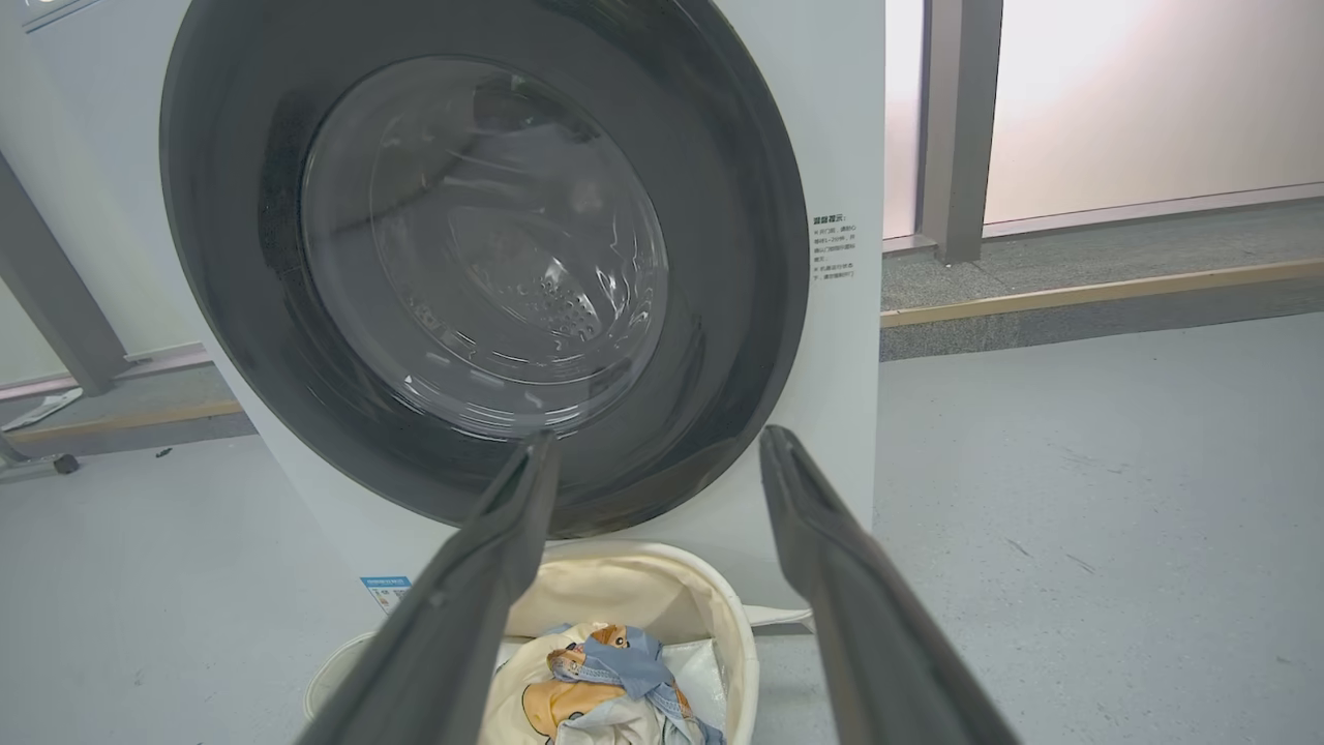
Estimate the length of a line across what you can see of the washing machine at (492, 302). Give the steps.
Real span ≈ 56.2 cm
Edges: (178, 302), (878, 302)
Apparent span = 878 - 178 = 700 px
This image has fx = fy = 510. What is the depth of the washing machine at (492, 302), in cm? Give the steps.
Depth = focal length * real span / apparent span = 510 * 56.2 / 700 = 40.9 cm
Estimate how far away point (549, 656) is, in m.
0.422
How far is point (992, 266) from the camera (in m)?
1.158
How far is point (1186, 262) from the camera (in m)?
1.002
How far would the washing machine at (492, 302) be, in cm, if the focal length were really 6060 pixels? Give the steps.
Depth = focal length * real span / apparent span = 6060 * 56.2 / 700 = 486.5 cm
